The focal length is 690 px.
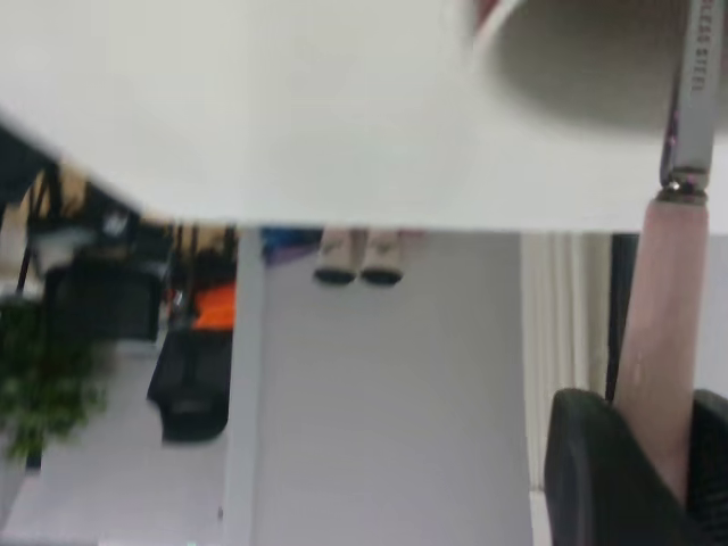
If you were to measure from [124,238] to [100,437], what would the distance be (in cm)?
187.4

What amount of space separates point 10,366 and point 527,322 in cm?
340.6

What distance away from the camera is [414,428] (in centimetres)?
128.4

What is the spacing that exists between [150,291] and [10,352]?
172.7 centimetres

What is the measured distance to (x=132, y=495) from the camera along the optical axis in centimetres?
370.8

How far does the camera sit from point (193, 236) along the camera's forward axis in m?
2.756

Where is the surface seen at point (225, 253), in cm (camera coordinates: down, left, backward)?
(-11.3, 58.2, -277.9)

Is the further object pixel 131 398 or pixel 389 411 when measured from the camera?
pixel 131 398

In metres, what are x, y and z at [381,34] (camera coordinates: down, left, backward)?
(-0.108, -0.004, -0.306)

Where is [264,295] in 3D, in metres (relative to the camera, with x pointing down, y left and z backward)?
(0.028, 0.213, -1.380)

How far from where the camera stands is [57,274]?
8.236 feet

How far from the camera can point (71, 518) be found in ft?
12.234

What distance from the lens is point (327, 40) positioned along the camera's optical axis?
31.4 centimetres

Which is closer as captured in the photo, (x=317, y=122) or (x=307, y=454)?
(x=317, y=122)

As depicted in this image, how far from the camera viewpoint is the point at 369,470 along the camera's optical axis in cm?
127.9

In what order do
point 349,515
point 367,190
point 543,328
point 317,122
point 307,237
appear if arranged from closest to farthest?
1. point 317,122
2. point 367,190
3. point 543,328
4. point 349,515
5. point 307,237

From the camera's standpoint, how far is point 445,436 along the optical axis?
127.3 cm

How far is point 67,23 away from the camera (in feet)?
1.032

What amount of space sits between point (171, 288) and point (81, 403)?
1.548 m

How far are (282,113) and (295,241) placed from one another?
99.8 cm

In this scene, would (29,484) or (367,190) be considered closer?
(367,190)

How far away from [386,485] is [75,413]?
3074 millimetres

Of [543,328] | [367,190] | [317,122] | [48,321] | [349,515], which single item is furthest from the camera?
[48,321]
